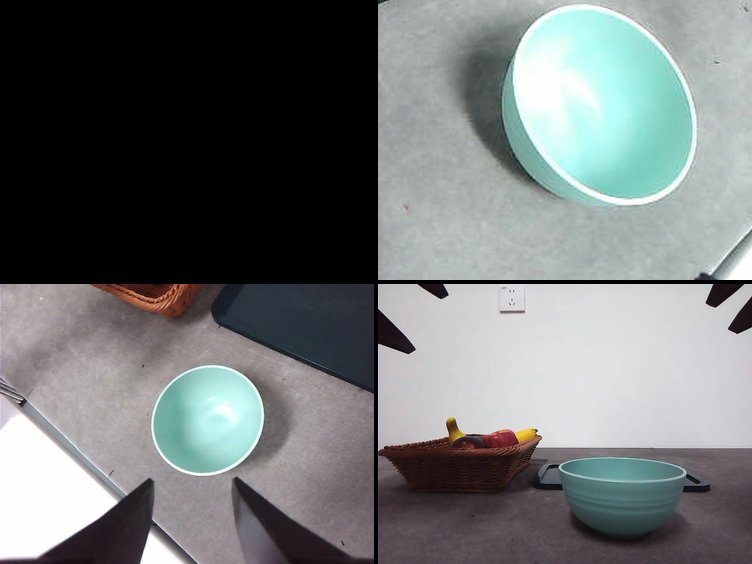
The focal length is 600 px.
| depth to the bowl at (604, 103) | 40.0 cm |
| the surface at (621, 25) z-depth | 37.4 cm |
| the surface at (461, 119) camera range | 34.9 cm |
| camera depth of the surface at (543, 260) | 34.3 cm |
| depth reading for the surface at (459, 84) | 35.7 cm |
